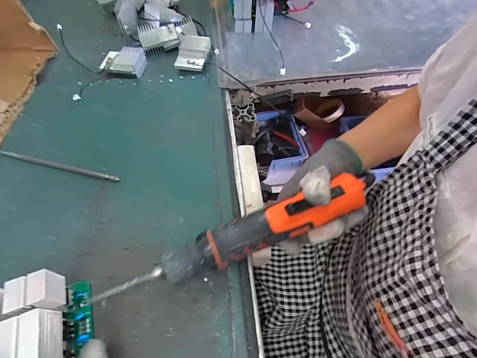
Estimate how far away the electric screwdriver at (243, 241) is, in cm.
28.0
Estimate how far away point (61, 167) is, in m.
0.367
